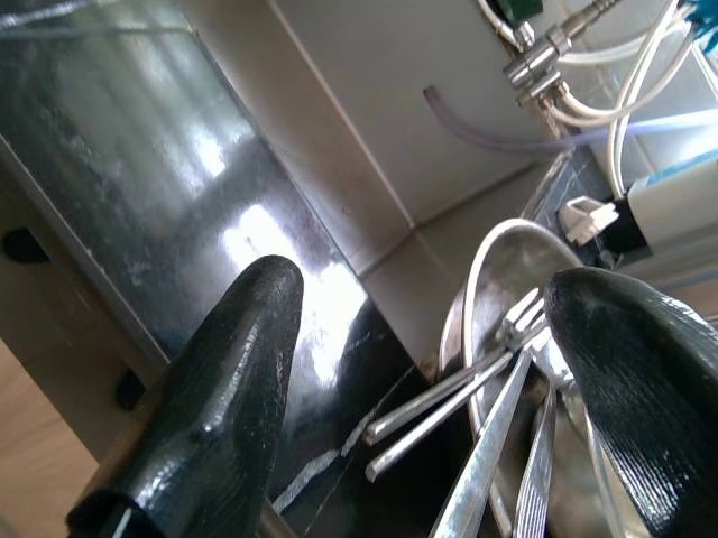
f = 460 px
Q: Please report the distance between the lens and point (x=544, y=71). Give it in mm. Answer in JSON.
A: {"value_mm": 372}
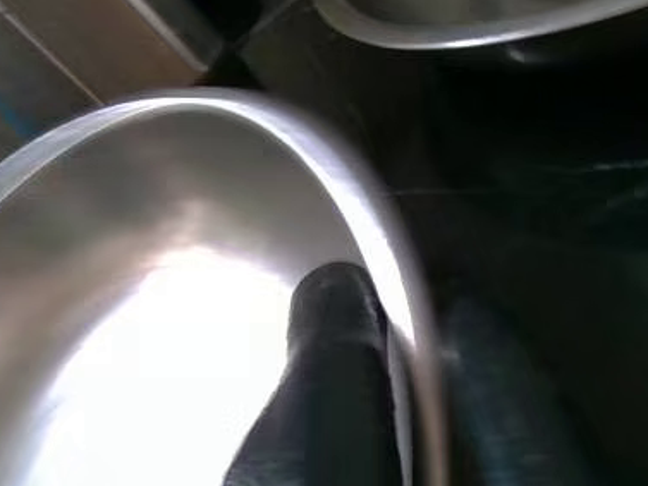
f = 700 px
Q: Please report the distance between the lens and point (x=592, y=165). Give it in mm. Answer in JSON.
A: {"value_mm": 132}
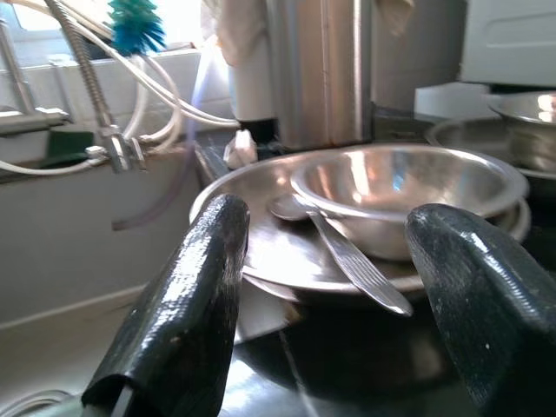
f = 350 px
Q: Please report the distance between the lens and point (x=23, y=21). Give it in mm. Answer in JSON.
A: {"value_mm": 520}
